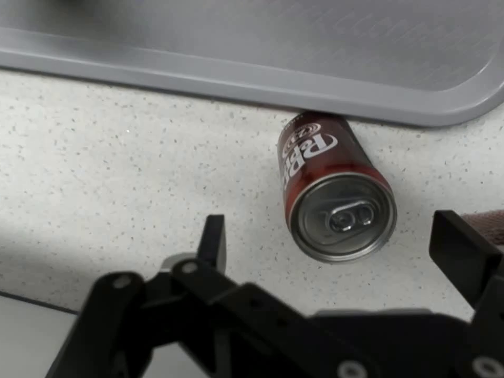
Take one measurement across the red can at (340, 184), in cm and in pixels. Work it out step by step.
Physical size ≈ 5.2 cm
Edge pixels: (282, 192), (385, 179)
Size in the image = √((385 - 282)² + (192 - 179)²) = 104 px
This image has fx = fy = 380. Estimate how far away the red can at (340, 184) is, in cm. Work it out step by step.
Depth = focal length × physical size / size in the image = 380 × 5.2 / 104 = 19.0 cm
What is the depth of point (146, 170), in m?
0.296
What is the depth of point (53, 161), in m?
0.293
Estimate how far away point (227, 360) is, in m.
0.095
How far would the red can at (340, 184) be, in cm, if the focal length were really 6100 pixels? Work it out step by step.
Depth = focal length × physical size / size in the image = 6100 × 5.2 / 104 = 305.0 cm
